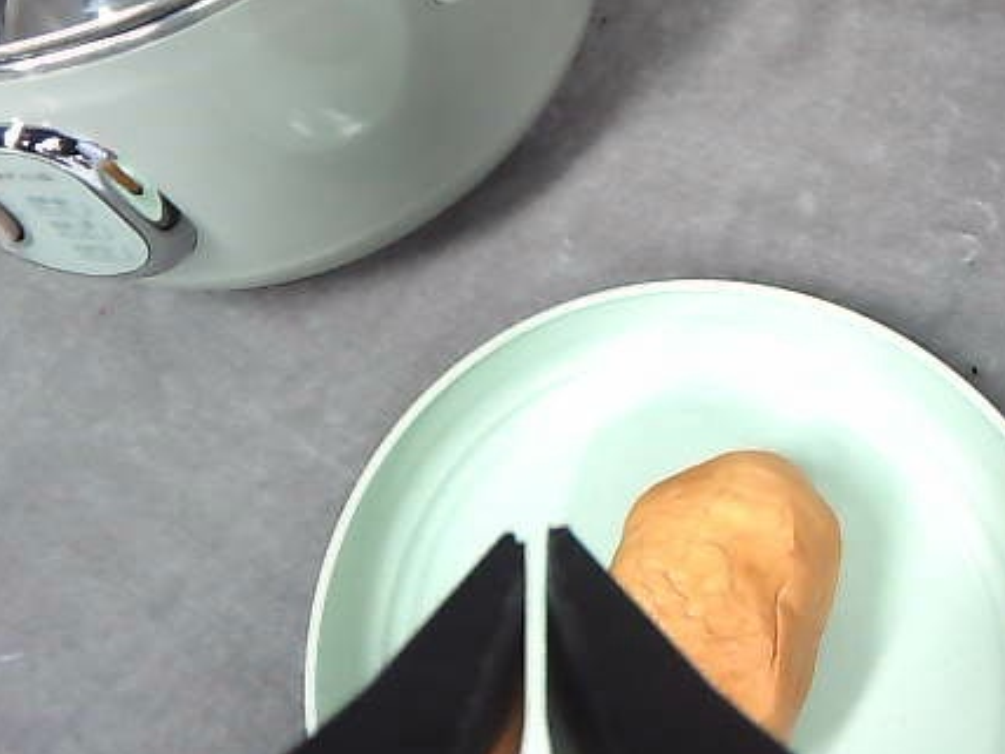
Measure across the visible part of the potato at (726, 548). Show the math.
Actual span: about 5.1 cm
Endpoints: (660, 482), (818, 640)
Span in pixels = sqrt((818 - 660)^2 + (640 - 482)^2) = 223 px
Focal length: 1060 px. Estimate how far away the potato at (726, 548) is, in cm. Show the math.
Distance = focal length * actual span / span in pixels = 1060 * 5.1 / 223 = 24.2 cm
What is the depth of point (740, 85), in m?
0.362
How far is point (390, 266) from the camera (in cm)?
36.4
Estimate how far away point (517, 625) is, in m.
0.103
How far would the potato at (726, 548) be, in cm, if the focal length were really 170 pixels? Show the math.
Distance = focal length * actual span / span in pixels = 170 * 5.1 / 223 = 3.9 cm
